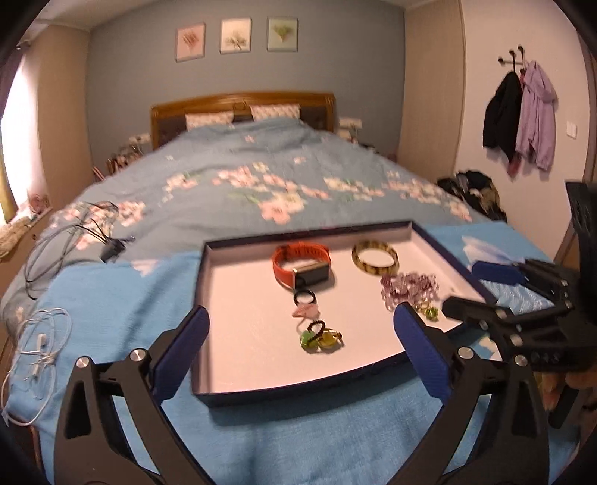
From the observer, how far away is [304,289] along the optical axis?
0.236 m

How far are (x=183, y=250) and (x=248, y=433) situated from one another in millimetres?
354

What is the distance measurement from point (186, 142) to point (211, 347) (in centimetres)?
170.1

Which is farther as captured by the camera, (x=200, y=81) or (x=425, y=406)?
(x=200, y=81)

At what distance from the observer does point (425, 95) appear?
1.717 metres

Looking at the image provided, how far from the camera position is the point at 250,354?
0.173 metres

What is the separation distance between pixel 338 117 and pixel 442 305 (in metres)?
2.375

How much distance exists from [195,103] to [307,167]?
60.60 inches

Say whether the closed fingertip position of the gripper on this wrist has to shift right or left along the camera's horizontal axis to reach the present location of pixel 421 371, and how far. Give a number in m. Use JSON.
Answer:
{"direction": "right", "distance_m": 0.049}

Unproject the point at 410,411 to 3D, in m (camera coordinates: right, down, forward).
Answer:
(0.084, 0.131, 0.125)

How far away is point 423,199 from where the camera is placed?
723 mm

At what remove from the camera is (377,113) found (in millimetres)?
2129

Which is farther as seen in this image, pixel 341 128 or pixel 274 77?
pixel 341 128

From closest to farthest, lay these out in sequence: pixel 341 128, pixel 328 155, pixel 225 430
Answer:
pixel 225 430 → pixel 328 155 → pixel 341 128

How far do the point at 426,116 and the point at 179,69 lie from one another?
2.466 m

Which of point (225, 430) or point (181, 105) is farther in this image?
point (181, 105)

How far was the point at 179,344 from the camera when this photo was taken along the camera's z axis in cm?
7.6

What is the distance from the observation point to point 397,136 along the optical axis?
2.318 metres

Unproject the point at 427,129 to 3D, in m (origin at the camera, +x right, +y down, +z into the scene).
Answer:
(1.254, -1.106, 1.839)

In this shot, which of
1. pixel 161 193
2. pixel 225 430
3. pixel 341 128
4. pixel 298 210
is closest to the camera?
pixel 225 430

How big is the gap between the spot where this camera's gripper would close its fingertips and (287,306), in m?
0.096

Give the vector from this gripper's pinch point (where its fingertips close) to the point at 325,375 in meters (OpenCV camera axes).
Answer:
(0.019, 0.072, 0.028)

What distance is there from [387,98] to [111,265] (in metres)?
2.693

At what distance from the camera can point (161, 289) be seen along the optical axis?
221mm

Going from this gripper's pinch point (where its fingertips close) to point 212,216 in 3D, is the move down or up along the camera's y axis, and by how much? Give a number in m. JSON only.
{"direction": "up", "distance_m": 0.087}

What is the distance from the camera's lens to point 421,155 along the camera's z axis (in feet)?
6.667

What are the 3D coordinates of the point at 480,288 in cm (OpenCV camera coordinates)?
(20.9, 5.5, 20.3)
